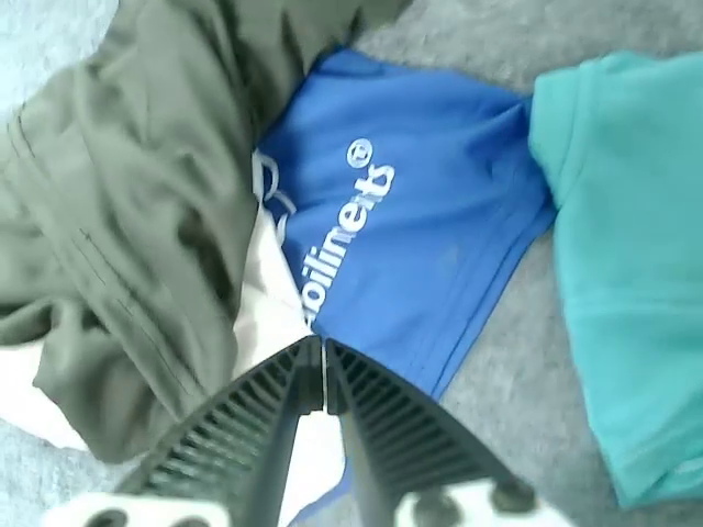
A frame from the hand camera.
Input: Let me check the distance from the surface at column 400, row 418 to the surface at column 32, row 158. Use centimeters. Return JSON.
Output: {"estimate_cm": 22.7}
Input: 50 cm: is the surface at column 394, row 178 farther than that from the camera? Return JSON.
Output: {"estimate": false}
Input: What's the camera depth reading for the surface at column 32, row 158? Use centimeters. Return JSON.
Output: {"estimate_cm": 23.6}
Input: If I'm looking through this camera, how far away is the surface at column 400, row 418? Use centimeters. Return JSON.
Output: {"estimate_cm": 9.8}
